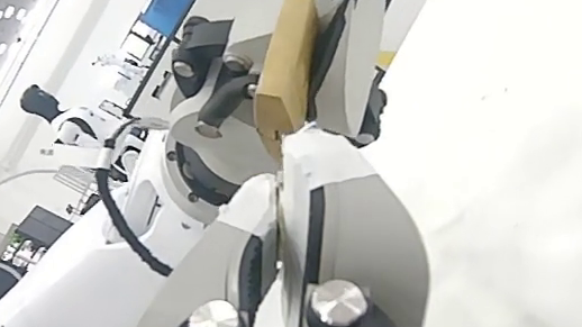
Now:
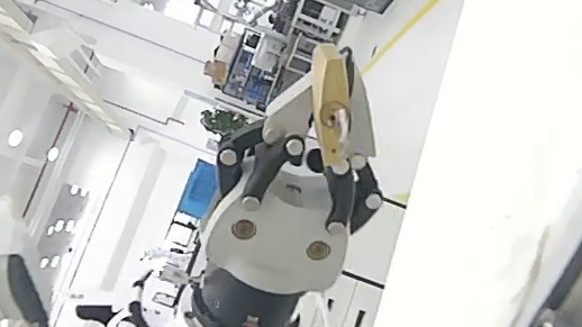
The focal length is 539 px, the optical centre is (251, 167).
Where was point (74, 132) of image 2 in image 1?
out of view
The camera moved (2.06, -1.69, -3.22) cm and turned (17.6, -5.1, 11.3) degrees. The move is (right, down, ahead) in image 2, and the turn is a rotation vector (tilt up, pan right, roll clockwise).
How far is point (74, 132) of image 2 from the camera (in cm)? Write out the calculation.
In image 1: out of view, so can't triangulate
Estimated depth ≈ 788.9 cm
